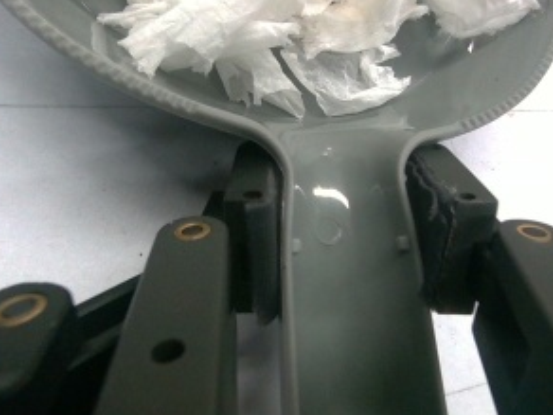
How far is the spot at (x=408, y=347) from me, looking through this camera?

79 millimetres.

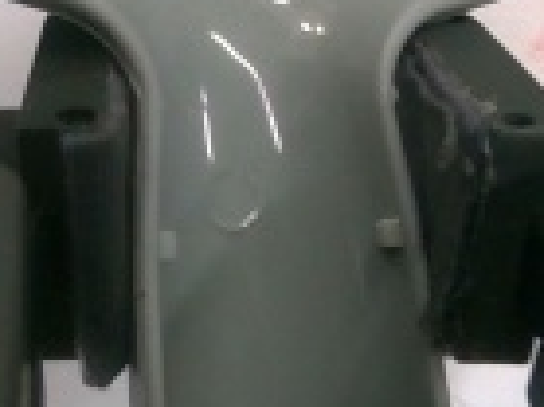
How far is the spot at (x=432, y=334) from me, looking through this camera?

88 millimetres.

